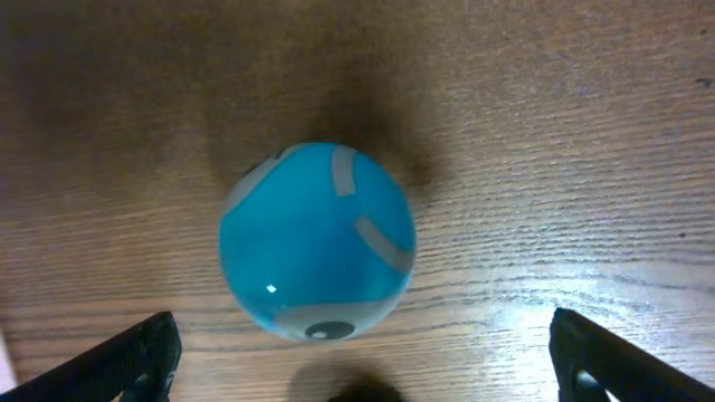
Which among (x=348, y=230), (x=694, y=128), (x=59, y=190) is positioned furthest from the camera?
(x=59, y=190)

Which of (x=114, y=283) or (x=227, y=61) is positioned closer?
(x=227, y=61)

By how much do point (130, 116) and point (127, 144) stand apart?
0.011 metres

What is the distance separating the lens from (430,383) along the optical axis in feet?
0.521

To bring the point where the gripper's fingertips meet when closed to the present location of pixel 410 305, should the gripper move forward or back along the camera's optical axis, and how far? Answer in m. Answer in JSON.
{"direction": "forward", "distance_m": 0.056}

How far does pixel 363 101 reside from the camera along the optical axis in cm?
13.4

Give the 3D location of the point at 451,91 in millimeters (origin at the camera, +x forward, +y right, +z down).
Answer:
(131, 35, -39)

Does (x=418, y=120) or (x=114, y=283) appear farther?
(x=114, y=283)

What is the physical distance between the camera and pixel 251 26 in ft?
0.433

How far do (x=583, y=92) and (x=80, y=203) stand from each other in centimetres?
20.4

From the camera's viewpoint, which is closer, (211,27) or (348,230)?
(348,230)

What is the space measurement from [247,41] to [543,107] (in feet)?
0.362

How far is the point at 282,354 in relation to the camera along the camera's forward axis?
6.37 inches

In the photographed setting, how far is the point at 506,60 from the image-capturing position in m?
0.127

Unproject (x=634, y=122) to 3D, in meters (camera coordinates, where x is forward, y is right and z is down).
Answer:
(0.128, 0.100, -0.028)

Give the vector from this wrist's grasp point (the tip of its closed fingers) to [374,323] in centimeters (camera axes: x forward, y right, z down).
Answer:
(0.5, 0.6, -0.1)

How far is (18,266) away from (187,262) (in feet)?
0.266

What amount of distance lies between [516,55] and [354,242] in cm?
9.1

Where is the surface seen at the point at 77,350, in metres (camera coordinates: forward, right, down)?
(0.171, -0.132, 0.072)

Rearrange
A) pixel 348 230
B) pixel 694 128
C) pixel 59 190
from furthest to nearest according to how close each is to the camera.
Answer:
pixel 59 190 → pixel 694 128 → pixel 348 230

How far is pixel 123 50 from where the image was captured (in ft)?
0.452

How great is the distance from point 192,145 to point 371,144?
0.233 ft

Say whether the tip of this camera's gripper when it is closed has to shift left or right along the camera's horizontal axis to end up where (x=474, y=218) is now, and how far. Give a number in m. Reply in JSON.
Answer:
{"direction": "right", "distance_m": 0.047}

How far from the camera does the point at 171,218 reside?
0.152m

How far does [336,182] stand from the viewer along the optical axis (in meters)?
0.093

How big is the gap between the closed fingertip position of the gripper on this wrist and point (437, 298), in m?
0.065

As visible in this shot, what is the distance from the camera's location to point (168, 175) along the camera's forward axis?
0.484 feet
